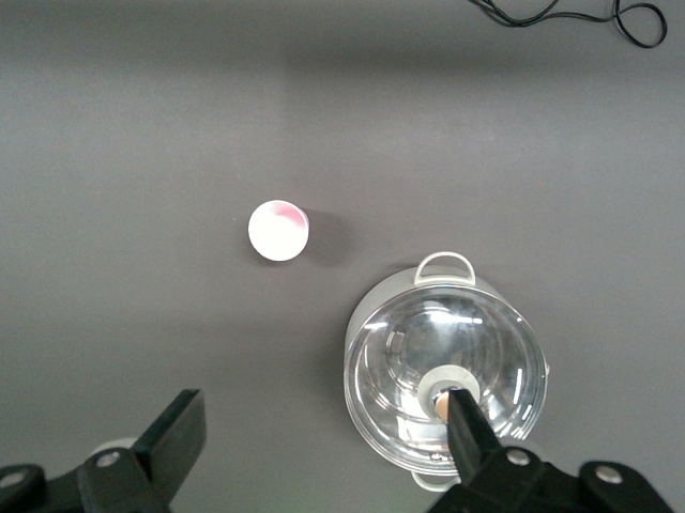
What width must the gripper clear to close on the cup? I need it in inches. Just the number. Answer: 3.1
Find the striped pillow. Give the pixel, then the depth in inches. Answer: Not in frame.
